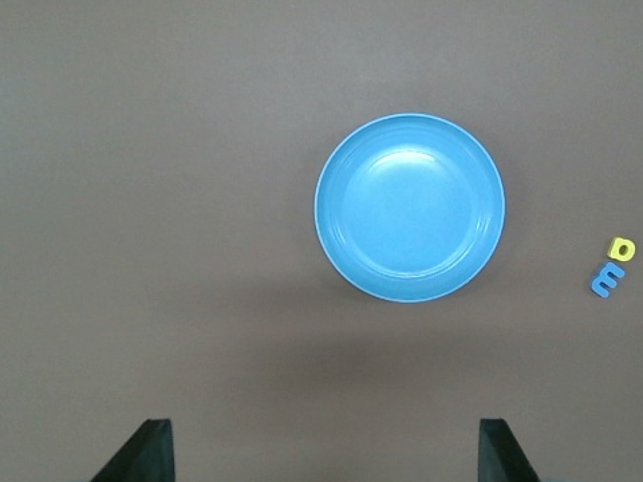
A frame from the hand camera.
Along the gripper's pointing direction, would the blue plate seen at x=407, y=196 lie beyond a 20 centimeters advance?
1. Yes
2. No
1. Yes
Side offset from my fingertips to the blue plate?
1. 6.0 centimeters to the right
2. 6.0 centimeters to the left
1. 6.0 centimeters to the right
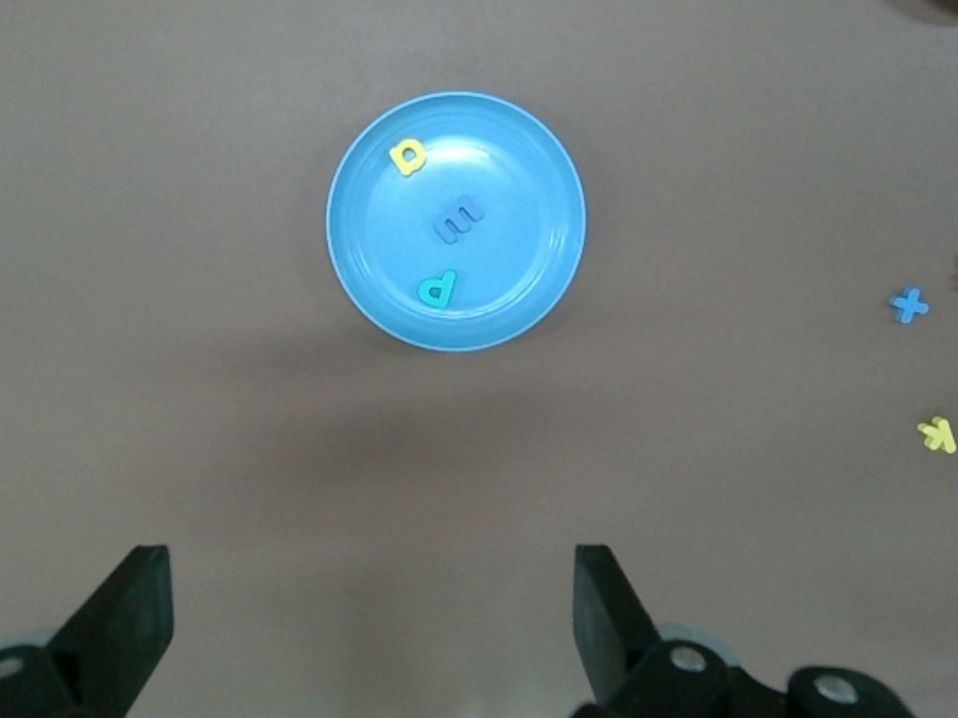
Along the gripper's pointing direction, would the blue plate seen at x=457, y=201 lie beyond a 70 centimeters advance?
1. No
2. Yes
1. No
Side offset from my fingertips to the blue plate?
1. 4.0 centimeters to the left
2. 4.0 centimeters to the right
2. 4.0 centimeters to the right
